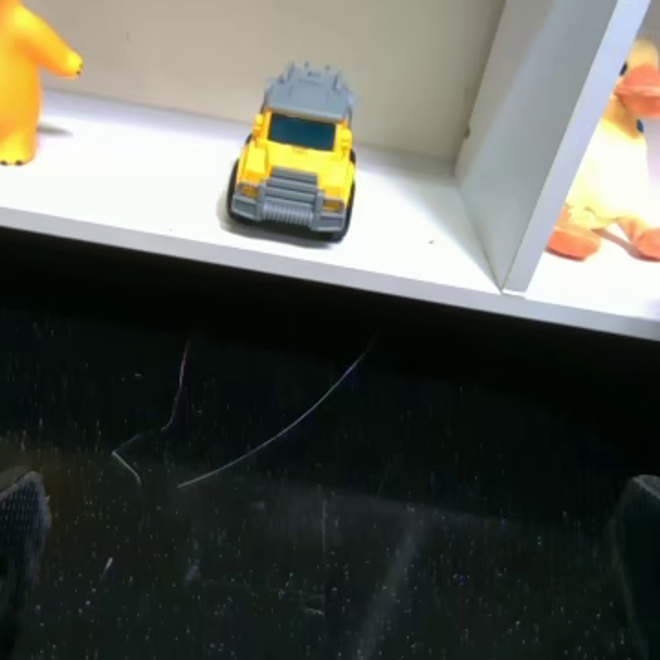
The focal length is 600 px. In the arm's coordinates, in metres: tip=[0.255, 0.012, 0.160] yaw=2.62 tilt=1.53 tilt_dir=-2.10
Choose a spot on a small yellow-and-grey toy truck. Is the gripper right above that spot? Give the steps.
Small yellow-and-grey toy truck: at (296, 154)
Going straight down, the gripper lands: below the image
Offset right in the image ≈ -0.016 m
Offset up in the image ≈ 0.221 m
Image right, in the arm's axes = (cos(yaw), sin(yaw)) = (cos(2.62), sin(2.62)) = (-0.867, 0.498)
Image up, in the arm's axes = (-sin(yaw), cos(yaw)) = (-0.498, -0.867)
Move = offset right × image right + offset up × image up = -0.016 × (-0.867, 0.498) + 0.221 × (-0.498, -0.867) = (-0.096, -0.200) m
Target = tip + move = (0.255, 0.012) + (-0.096, -0.200) = (0.159, -0.188) m
Length of the move = √((-0.096)² + (-0.200)²) = 0.222 m
Lined up (within 0.02 m)? 0.222 ≥ 0.02, so no
